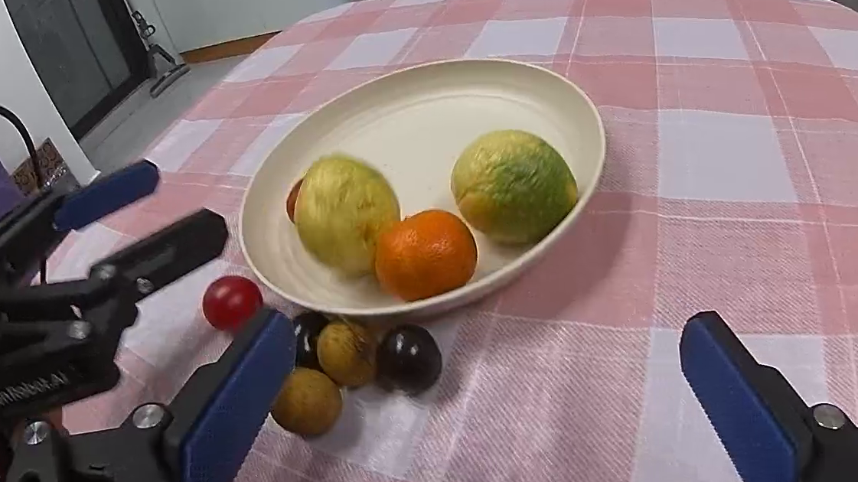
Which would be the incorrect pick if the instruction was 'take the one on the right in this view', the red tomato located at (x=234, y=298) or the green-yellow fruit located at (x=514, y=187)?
the red tomato

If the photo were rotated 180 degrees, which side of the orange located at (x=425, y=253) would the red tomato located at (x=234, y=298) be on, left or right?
right

